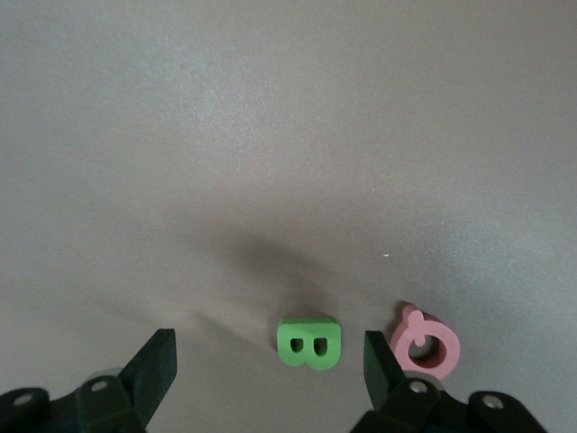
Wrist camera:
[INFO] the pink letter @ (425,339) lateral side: Right.
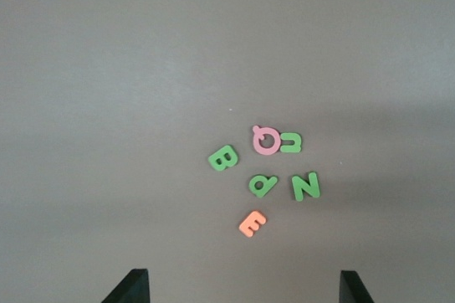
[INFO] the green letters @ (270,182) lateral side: Right.
